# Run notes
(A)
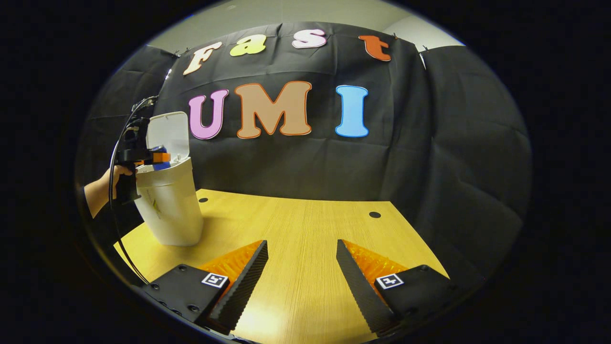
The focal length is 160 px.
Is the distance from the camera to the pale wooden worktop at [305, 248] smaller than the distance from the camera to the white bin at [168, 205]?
Nope
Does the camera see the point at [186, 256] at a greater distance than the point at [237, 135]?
Nope
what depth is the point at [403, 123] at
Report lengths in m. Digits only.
0.604
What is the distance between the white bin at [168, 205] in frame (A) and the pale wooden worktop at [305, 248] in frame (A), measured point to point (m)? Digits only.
0.411
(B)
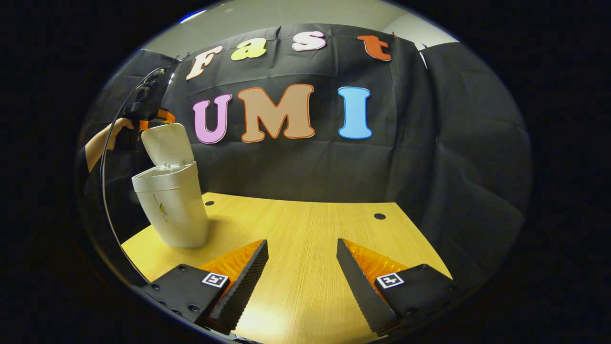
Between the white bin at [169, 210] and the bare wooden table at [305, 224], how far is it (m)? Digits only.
0.466
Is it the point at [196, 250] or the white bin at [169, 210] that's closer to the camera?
white bin at [169, 210]
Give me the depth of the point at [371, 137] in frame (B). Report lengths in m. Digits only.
0.637
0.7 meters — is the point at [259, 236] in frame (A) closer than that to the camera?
Yep
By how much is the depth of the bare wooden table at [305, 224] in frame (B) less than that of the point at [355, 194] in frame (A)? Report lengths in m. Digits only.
0.185
